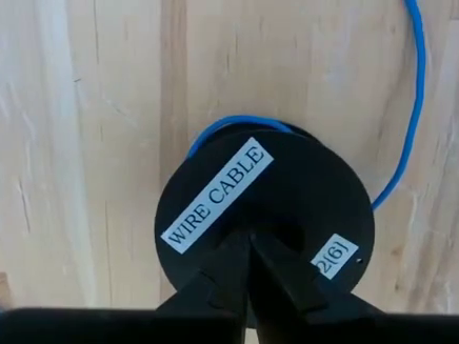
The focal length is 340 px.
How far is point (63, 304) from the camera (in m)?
0.160
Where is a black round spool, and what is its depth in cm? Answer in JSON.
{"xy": [305, 196], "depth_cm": 10.5}
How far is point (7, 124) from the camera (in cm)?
13.7
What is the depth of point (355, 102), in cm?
12.5
